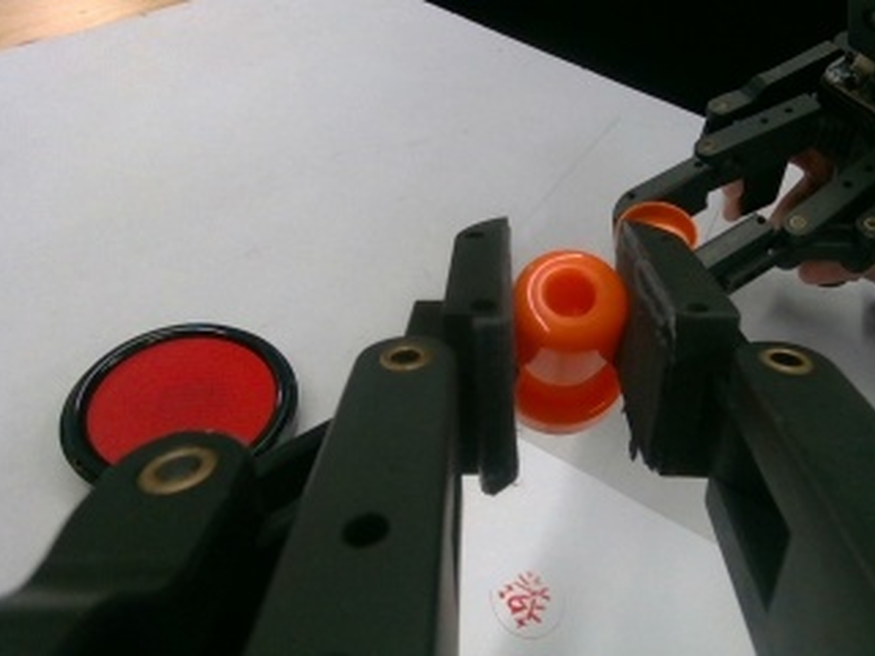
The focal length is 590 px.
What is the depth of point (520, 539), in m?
0.196
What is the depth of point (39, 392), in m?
0.194
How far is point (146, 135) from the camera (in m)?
0.301
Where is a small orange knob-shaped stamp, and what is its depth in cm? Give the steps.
Position in the image: (567, 288)
Edges: (570, 252), (570, 430)
Size in pixels = 430 - 252 = 178 px
Actual size ~ 3.1 cm
Depth = focal length * actual size / size in pixels = 590 * 3.1 / 178 = 10.3 cm
